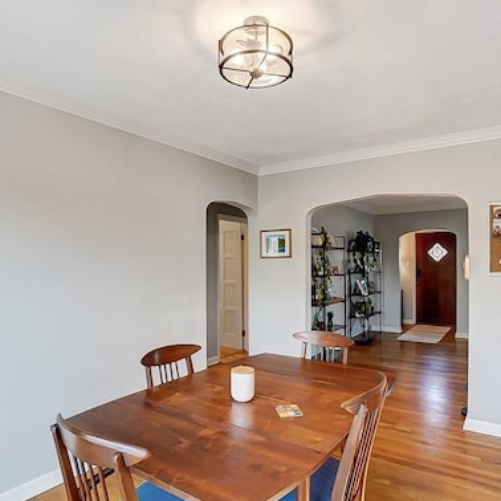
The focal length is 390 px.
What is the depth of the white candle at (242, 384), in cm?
179.9
